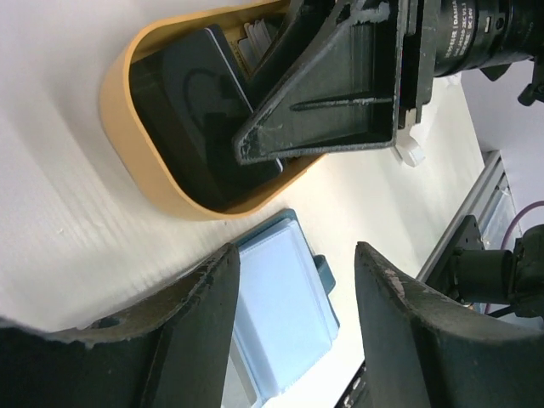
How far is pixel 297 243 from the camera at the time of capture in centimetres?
25.1

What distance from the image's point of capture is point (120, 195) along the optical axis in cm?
19.5

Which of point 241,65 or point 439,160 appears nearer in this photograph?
point 241,65

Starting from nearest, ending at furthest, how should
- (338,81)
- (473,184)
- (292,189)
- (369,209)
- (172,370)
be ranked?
(172,370) < (338,81) < (292,189) < (369,209) < (473,184)

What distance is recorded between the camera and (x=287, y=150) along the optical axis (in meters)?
0.184

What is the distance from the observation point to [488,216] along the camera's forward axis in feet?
1.786

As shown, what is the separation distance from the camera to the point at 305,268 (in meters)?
0.252

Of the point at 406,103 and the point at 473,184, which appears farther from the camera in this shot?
the point at 473,184

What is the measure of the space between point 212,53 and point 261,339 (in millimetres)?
167

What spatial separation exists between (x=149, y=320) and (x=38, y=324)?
0.401ft

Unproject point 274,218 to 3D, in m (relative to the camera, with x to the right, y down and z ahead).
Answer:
(0.002, 0.010, 0.256)

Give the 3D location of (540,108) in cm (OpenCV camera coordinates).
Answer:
(43.1, -15.4, 55.5)

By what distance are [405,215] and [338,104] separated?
0.241 metres

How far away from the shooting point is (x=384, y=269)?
10.8 centimetres

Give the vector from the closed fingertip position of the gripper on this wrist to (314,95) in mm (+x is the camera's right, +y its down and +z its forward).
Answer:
(11, -72, 28)

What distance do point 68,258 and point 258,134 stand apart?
106mm

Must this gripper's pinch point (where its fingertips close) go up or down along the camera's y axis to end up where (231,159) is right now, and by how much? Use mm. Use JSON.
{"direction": "up", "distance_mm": 44}

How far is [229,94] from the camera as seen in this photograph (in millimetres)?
199

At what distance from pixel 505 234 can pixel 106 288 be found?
0.625 m

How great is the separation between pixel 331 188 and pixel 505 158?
1.620 ft

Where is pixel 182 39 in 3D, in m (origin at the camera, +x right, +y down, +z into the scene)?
(-0.046, -0.085, 0.193)

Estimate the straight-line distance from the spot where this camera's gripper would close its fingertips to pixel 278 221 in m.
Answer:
0.108

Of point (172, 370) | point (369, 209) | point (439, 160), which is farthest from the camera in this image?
point (439, 160)

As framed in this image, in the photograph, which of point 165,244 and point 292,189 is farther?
point 292,189

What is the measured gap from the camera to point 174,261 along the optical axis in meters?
0.211

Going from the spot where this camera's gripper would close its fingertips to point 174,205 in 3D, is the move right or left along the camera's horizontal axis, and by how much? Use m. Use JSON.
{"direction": "left", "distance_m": 0.057}

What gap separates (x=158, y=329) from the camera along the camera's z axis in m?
0.070
